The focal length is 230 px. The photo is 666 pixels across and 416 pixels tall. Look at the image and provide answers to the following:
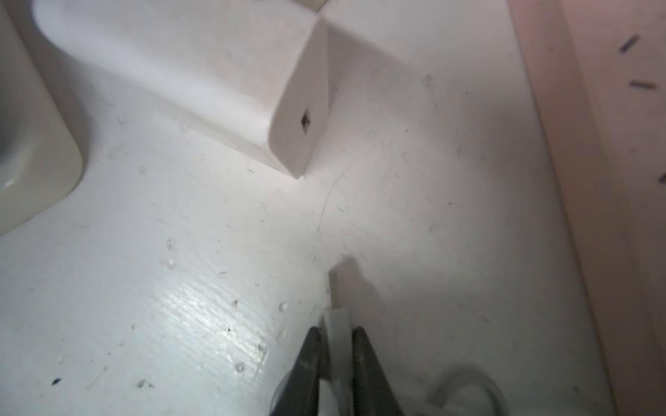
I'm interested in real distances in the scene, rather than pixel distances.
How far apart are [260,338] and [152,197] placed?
2.80 inches

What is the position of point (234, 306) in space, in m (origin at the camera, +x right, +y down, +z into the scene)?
(-0.041, 0.039, 0.097)

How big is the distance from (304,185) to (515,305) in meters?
0.10

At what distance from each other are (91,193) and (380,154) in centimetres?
12.3

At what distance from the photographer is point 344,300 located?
9.8cm

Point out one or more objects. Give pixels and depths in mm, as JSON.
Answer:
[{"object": "charger", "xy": [201, 72], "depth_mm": 49}, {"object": "USB plug", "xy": [337, 317], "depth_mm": 87}]

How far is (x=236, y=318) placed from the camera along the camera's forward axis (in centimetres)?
9.7

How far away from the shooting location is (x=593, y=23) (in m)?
0.08

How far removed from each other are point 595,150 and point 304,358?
12.0cm

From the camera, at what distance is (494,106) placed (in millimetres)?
103

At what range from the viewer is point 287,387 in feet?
0.21

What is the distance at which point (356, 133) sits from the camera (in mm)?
101

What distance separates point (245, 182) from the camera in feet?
0.32

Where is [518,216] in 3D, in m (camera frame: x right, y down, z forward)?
(0.080, 0.004, 0.101)

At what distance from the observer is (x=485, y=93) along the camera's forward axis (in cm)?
10.3
